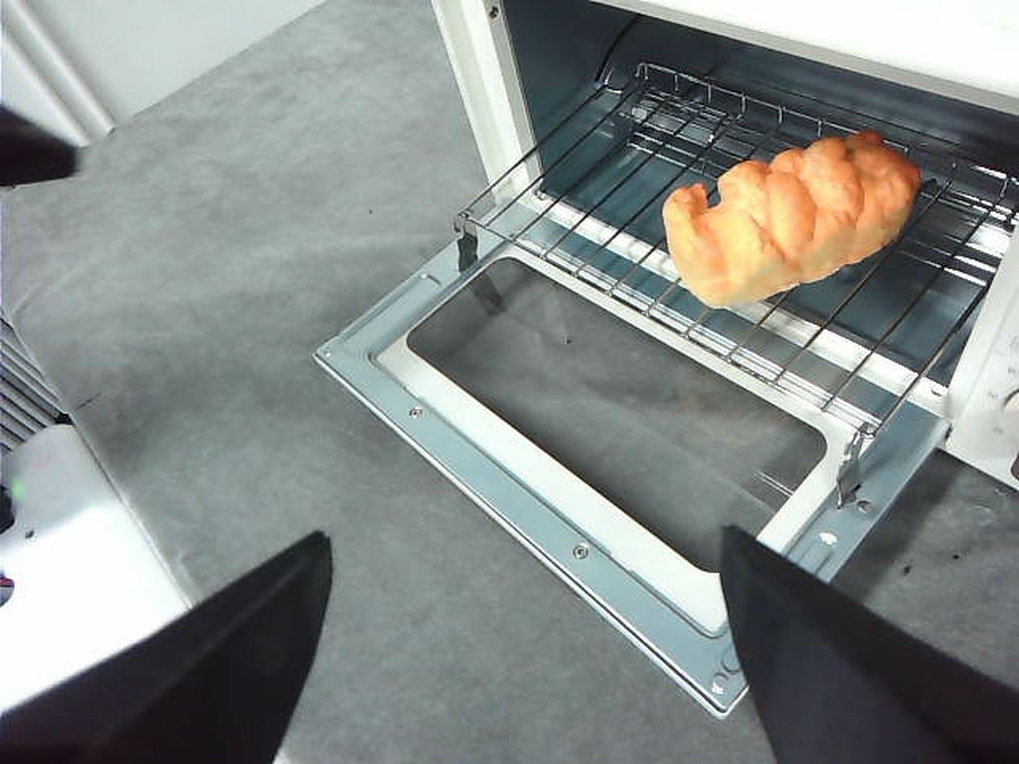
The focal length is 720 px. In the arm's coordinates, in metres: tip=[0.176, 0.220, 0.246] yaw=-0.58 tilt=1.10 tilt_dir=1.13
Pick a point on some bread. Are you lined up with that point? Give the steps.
Bread: at (792, 215)
Going straight down, the gripper lands: below the image
Offset right in the image ≈ 0.090 m
Offset up in the image ≈ 0.194 m
Image right, in the arm's axes = (cos(yaw), sin(yaw)) = (cos(-0.58), sin(-0.58)) = (0.836, -0.548)
Image up, in the arm's axes = (-sin(yaw), cos(yaw)) = (0.548, 0.836)
Move = offset right · image right + offset up · image up = 0.090 · (0.836, -0.548) + 0.194 · (0.548, 0.836) = (0.182, 0.113) m
Goal = tip + move = (0.176, 0.220) + (0.182, 0.113) = (0.358, 0.333) m
Distance to move = √(0.182² + 0.113²) = 0.214 m
Lined up (within 0.02 m)? 0.214 ≥ 0.02, so no
